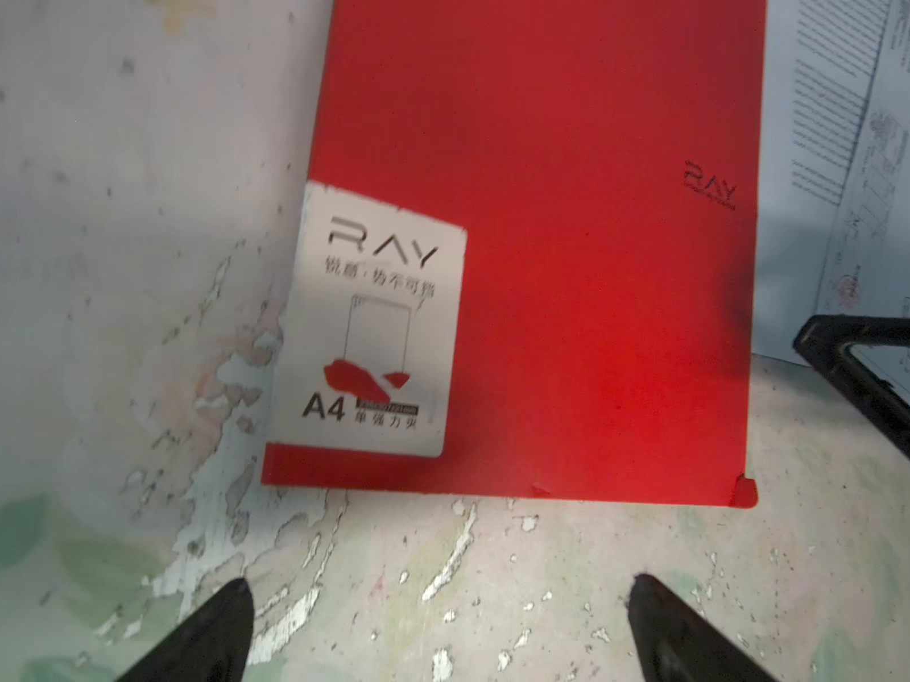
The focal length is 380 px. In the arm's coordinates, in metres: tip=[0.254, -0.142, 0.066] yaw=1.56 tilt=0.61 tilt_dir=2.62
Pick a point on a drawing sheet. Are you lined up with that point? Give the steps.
Drawing sheet: pixel (822, 38)
Where the gripper would land, going straight down: (384, 516)
Offset right in the image ≈ 0.285 m
Offset up in the image ≈ 0.260 m
Image right, in the arm's axes = (cos(yaw), sin(yaw)) = (cos(1.56), sin(1.56)) = (0.011, 1.000)
Image up, in the arm's axes = (-sin(yaw), cos(yaw)) = (-1.000, 0.011)
Move = offset right × image right + offset up × image up = 0.285 × (0.011, 1.000) + 0.260 × (-1.000, 0.011) = (-0.257, 0.288) m
Goal = tip + move = (0.254, -0.142) + (-0.257, 0.288) = (-0.003, 0.146) m
Distance to move = √((-0.257)² + 0.288²) = 0.386 m
Lined up (within 0.02 m)? 0.386 ≥ 0.02, so no
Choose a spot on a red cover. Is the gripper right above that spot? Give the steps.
Red cover: pixel (561, 124)
Where the gripper would land, going straight down: (384, 516)
Offset right in the image ≈ 0.072 m
Offset up in the image ≈ 0.154 m
Image right, in the arm's axes = (cos(yaw), sin(yaw)) = (cos(1.56), sin(1.56)) = (0.011, 1.000)
Image up, in the arm's axes = (-sin(yaw), cos(yaw)) = (-1.000, 0.011)
Move = offset right × image right + offset up × image up = 0.072 × (0.011, 1.000) + 0.154 × (-1.000, 0.011) = (-0.153, 0.074) m
Goal = tip + move = (0.254, -0.142) + (-0.153, 0.074) = (0.101, -0.068) m
Distance to move = √((-0.153)² + 0.074²) = 0.170 m
Lined up (within 0.02 m)? 0.170 ≥ 0.02, so no
